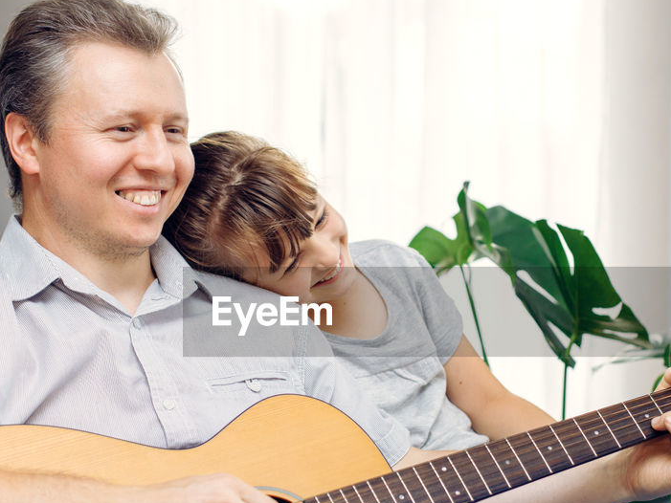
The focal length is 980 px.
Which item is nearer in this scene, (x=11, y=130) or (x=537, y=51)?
(x=11, y=130)

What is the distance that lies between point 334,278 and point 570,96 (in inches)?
49.8

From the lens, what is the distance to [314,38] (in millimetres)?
2646

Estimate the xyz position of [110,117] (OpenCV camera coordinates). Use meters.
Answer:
(-0.27, -0.16, 1.20)

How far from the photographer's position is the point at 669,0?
2595 mm

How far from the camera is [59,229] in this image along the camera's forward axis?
1239 millimetres

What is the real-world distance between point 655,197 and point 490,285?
1.64 ft

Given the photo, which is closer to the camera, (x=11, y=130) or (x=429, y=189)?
(x=11, y=130)

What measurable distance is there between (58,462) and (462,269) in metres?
1.13

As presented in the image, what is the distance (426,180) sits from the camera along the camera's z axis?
2464 mm

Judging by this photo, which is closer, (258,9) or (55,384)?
(55,384)

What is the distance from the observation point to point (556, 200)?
8.18 ft

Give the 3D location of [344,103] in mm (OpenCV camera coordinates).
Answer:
(23, -381, 2573)

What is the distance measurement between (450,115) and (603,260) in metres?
0.56

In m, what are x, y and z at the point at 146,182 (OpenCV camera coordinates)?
(-0.23, -0.08, 1.23)

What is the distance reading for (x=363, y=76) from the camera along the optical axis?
2537 millimetres

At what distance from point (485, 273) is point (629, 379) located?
0.49m

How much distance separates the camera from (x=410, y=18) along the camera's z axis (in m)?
2.49

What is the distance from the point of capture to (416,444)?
1.41 metres

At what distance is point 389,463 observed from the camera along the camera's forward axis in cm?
113

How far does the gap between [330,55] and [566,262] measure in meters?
1.20
